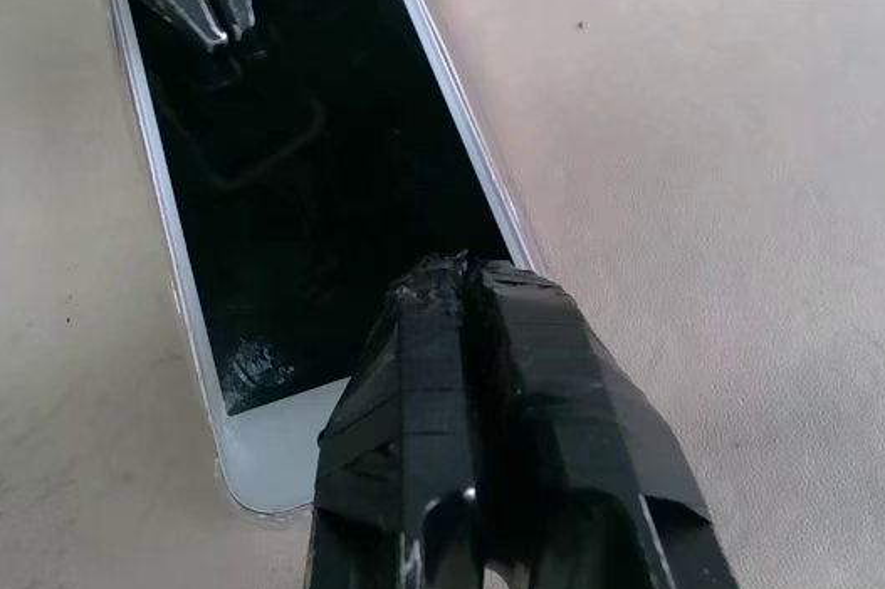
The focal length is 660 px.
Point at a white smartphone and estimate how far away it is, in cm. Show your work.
Pixel: (288, 250)
Edge pixels: (163, 220), (481, 136)
Apparent span = √((481 − 163)² + (220 − 136)²) = 329 px
True span ≈ 6.2 cm
Distance from the camera = focal length × true span / apparent span = 660 × 6.2 / 329 = 12.4 cm
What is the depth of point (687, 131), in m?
0.130
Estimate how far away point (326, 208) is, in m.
0.120
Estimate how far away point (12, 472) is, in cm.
11.5
